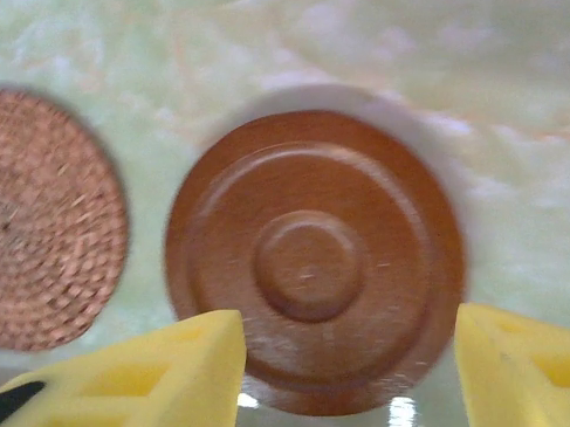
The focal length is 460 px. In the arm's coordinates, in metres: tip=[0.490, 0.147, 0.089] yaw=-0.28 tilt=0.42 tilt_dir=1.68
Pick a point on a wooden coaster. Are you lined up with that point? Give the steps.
Wooden coaster: at (310, 227)
Where the gripper would land: (380, 246)
Offset right in the image ≈ -0.024 m
Offset up in the image ≈ 0.005 m
Image right, in the arm's axes = (cos(yaw), sin(yaw)) = (cos(-0.28), sin(-0.28)) = (0.961, -0.276)
Image up, in the arm's axes = (-sin(yaw), cos(yaw)) = (0.276, 0.961)
Move = offset right × image right + offset up × image up = -0.024 × (0.961, -0.276) + 0.005 × (0.276, 0.961) = (-0.022, 0.011) m
New position = tip + move = (0.490, 0.147) + (-0.022, 0.011) = (0.468, 0.158) m
Distance to move = √((-0.022)² + 0.011²) = 0.025 m
Lined up (within 0.02 m)? 0.025 ≥ 0.02, so no
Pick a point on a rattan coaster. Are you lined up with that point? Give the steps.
Rattan coaster: at (46, 218)
Where the gripper would land: (380, 246)
Offset right in the image ≈ -0.133 m
Offset up in the image ≈ 0.007 m
Image right, in the arm's axes = (cos(yaw), sin(yaw)) = (cos(-0.28), sin(-0.28)) = (0.961, -0.276)
Image up, in the arm's axes = (-sin(yaw), cos(yaw)) = (0.276, 0.961)
Move = offset right × image right + offset up × image up = -0.133 × (0.961, -0.276) + 0.007 × (0.276, 0.961) = (-0.126, 0.043) m
New position = tip + move = (0.490, 0.147) + (-0.126, 0.043) = (0.364, 0.190) m
Distance to move = √((-0.126)² + 0.043²) = 0.133 m
Lined up (within 0.02 m)? 0.133 ≥ 0.02, so no
